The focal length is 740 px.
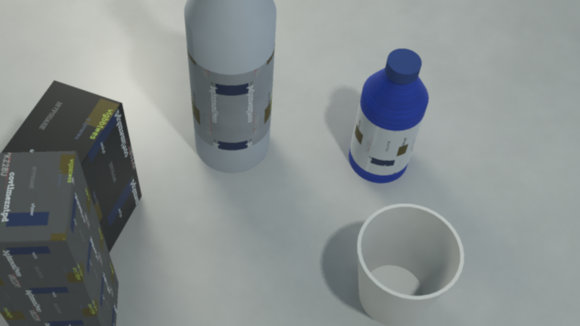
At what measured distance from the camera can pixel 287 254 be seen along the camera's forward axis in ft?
2.278

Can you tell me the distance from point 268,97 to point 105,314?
9.37 inches

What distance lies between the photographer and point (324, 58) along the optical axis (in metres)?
0.835

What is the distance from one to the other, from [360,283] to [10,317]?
0.921 ft

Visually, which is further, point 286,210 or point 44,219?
point 286,210

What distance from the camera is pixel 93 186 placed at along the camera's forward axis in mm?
600

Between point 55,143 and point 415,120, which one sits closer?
point 55,143

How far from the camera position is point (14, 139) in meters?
0.574

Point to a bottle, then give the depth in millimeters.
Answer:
[389,118], 659 millimeters

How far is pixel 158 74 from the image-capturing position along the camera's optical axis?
2.655ft

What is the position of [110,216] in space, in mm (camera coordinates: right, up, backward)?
(-159, -47, -657)

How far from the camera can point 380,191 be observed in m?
0.740

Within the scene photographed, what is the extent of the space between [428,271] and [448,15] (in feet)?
1.175

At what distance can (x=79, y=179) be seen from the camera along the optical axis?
506 millimetres

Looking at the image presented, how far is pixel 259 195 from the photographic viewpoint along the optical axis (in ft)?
2.393

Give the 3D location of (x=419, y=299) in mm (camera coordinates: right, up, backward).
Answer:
(102, -107, -581)

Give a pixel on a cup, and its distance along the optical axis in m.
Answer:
[406,262], 0.681 m

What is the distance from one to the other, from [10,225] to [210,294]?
0.798 ft

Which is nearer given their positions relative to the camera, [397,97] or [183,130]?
[397,97]
